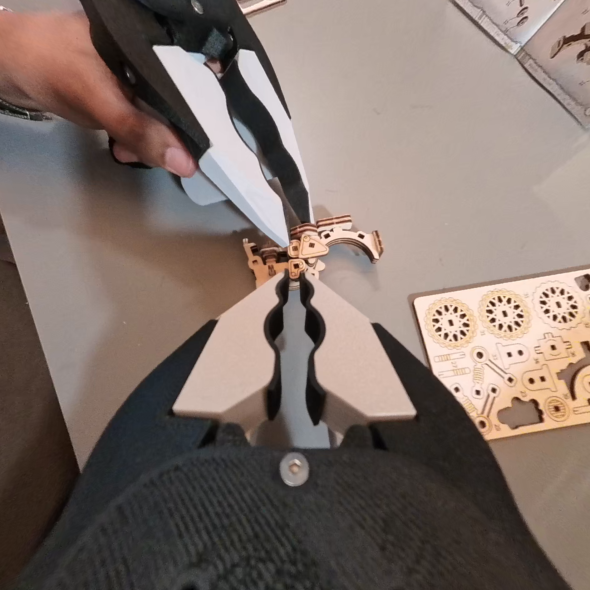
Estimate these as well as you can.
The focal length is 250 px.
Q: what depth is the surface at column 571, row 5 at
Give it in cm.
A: around 18.5 cm
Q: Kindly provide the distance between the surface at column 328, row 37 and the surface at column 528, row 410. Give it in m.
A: around 0.334 m
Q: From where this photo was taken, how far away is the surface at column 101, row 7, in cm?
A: around 9.0 cm
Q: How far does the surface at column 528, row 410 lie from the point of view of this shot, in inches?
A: around 6.1 in
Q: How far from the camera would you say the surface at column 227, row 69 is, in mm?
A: around 137 mm
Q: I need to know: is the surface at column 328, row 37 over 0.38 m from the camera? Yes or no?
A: no
